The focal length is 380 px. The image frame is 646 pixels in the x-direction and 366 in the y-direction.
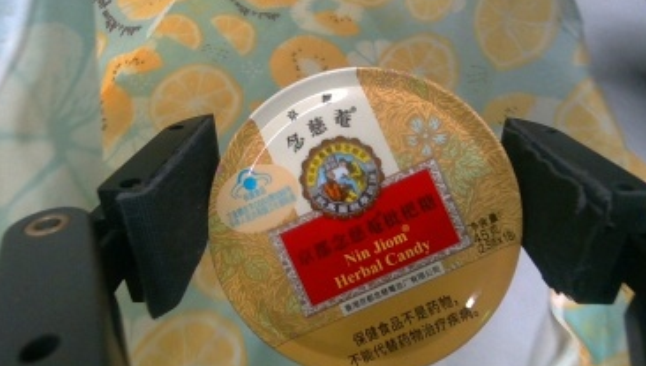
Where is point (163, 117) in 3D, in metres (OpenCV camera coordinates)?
(-0.085, -0.035, 0.205)

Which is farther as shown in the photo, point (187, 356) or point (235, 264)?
point (187, 356)

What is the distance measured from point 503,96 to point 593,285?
6.52 inches

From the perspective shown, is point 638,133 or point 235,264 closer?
point 235,264

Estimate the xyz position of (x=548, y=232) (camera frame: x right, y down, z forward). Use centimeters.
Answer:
(4.5, 1.0, 7.6)

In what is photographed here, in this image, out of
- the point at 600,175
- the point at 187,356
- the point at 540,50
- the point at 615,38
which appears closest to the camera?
the point at 600,175

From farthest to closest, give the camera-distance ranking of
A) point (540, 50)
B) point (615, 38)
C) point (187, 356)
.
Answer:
1. point (615, 38)
2. point (540, 50)
3. point (187, 356)

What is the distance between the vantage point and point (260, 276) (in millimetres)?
77

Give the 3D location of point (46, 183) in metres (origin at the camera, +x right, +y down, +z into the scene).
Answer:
(-0.133, 0.000, 0.186)

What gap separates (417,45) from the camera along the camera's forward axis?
238 mm

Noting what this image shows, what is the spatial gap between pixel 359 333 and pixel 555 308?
0.163m

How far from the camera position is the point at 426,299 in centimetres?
7.6

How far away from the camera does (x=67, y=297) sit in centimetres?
5.0

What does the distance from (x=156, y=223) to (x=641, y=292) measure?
0.083 metres

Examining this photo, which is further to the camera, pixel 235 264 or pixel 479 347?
pixel 479 347

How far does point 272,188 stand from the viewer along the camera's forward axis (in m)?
0.077

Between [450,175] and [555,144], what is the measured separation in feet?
0.079

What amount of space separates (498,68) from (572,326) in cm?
13.9

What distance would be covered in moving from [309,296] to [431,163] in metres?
0.036

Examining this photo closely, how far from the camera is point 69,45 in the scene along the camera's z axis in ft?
0.707

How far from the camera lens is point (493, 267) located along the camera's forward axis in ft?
0.251

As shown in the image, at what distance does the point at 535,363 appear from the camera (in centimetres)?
18.0

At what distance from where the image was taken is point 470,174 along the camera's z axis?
0.076 m
